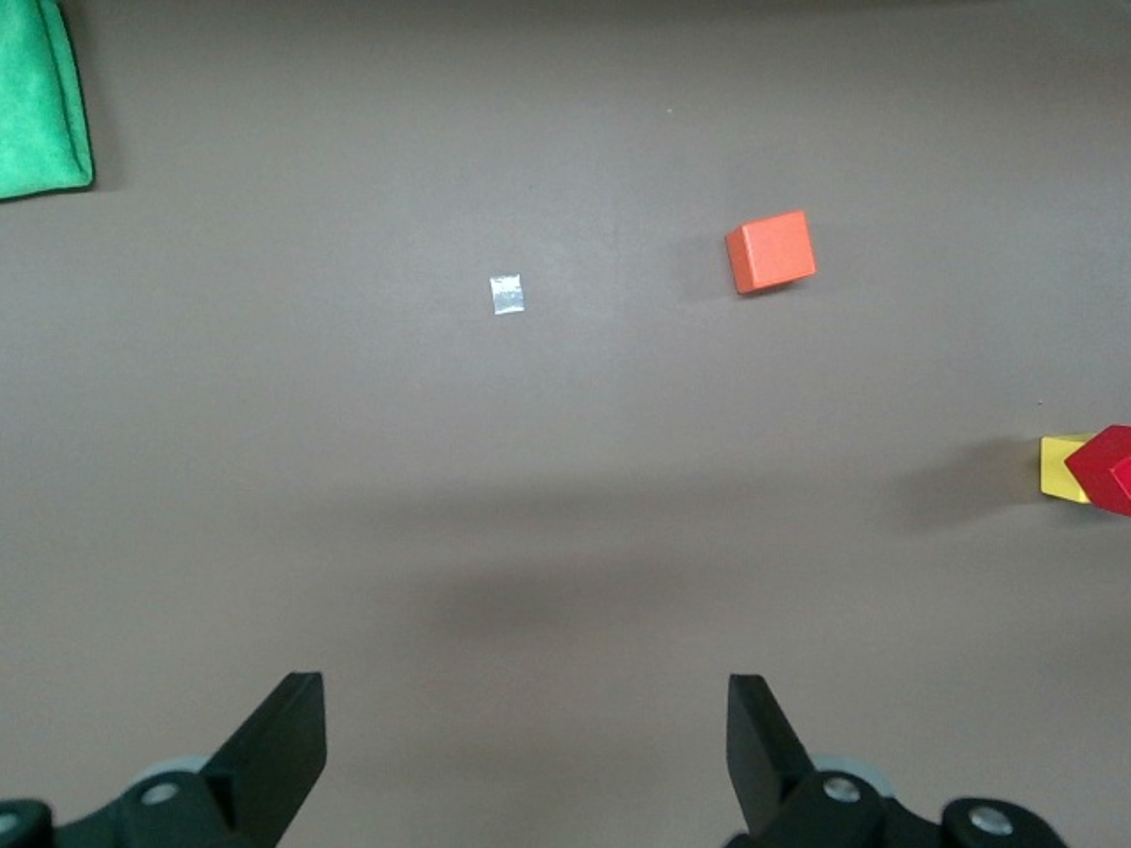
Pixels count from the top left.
Give your best guess for how wide the orange cube at (771, 248) is.
61 millimetres
So how far away from us is the orange cube at (771, 248) in this picture?
515 millimetres
how far away is the yellow block at (1057, 481) from the camera in this shot
571 millimetres
